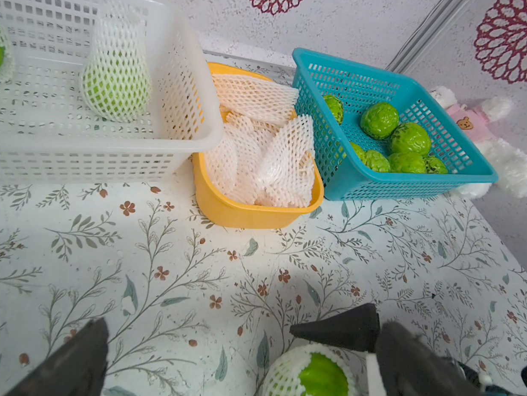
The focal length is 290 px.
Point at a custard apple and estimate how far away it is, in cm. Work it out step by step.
Location: (309, 390)
Edge pixels: (261, 388), (358, 388)
Size in the image = 358 - 261 = 97 px
True size ≈ 7.6 cm
Distance from the camera = focal length * true size / size in the image = 290 * 7.6 / 97 = 22.7 cm
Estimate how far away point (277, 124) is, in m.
0.423
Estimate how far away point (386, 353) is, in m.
0.086
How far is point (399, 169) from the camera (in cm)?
48.8
